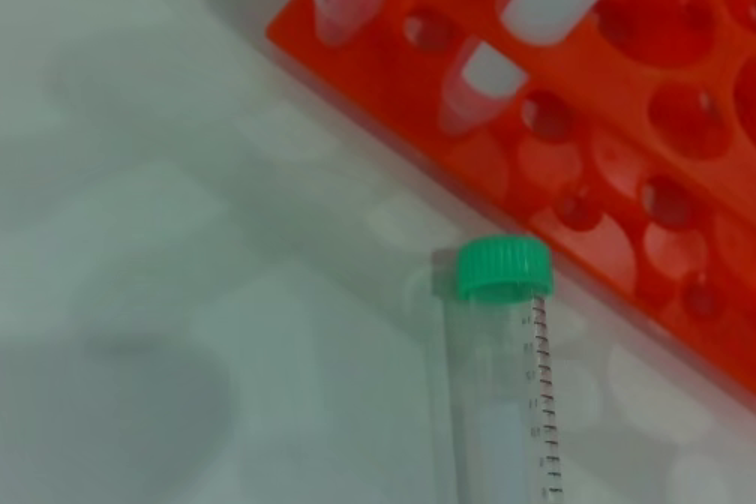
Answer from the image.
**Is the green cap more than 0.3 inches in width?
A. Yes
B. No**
A

